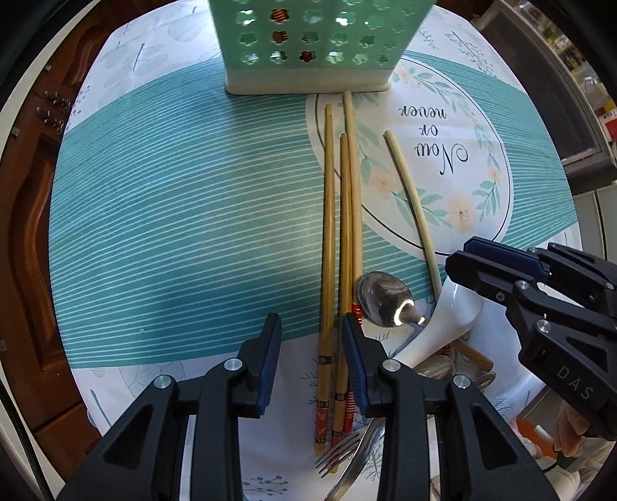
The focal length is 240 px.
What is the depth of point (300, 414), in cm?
13.1
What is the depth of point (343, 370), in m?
0.125
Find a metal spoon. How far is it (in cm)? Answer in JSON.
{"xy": [382, 297], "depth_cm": 12.4}
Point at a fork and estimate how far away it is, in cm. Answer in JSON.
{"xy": [351, 442], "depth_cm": 12.4}
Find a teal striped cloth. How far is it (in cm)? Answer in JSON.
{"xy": [174, 231], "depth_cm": 12.7}
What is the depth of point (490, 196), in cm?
15.1
